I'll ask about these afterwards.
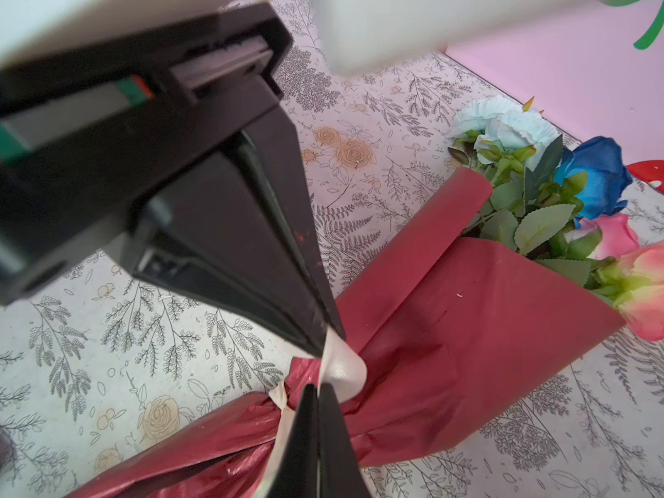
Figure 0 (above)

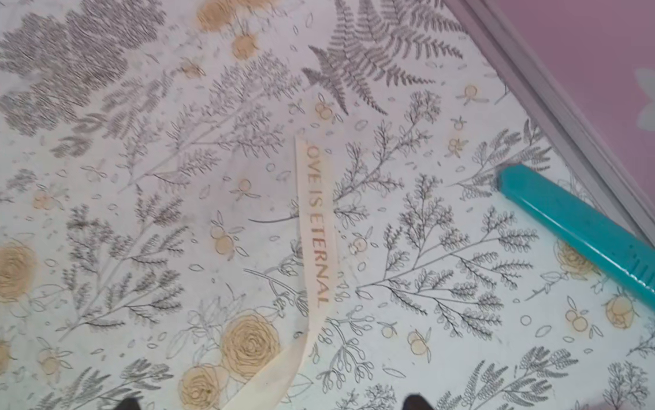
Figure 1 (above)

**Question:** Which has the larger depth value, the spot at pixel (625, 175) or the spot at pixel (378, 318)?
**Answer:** the spot at pixel (625, 175)

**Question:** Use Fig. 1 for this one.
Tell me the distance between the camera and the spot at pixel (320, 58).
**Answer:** 30.3 centimetres

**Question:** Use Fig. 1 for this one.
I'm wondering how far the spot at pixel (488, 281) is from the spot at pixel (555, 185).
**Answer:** 7.4 centimetres

